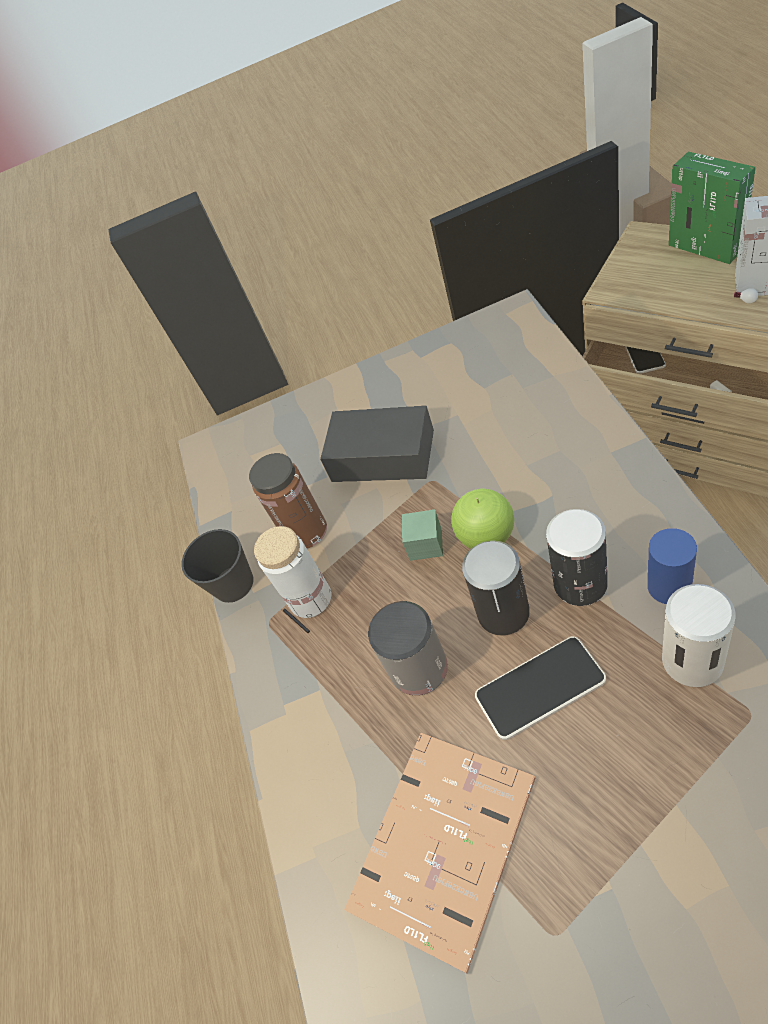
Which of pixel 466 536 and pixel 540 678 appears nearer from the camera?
pixel 540 678

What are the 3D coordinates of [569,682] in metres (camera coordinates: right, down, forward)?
(0.215, 0.198, 0.888)

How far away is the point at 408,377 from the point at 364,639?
0.477 meters

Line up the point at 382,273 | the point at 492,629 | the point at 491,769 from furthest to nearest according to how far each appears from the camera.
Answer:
the point at 382,273, the point at 492,629, the point at 491,769

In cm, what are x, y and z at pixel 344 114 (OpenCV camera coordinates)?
(-19.9, -200.4, 386.3)

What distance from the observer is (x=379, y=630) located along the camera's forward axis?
0.873m

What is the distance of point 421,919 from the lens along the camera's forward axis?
781mm

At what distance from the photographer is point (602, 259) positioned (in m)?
2.211

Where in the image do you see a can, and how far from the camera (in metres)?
(496,587), 0.858 metres

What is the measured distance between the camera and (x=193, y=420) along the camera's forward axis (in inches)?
109.26

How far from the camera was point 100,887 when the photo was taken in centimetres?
185.2

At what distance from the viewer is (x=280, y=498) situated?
100.9 centimetres

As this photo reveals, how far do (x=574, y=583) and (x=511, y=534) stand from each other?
15.3 centimetres

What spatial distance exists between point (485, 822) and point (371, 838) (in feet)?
0.424

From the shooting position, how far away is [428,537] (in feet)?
3.315

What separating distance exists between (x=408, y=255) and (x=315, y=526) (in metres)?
2.219

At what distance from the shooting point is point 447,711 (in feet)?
2.995
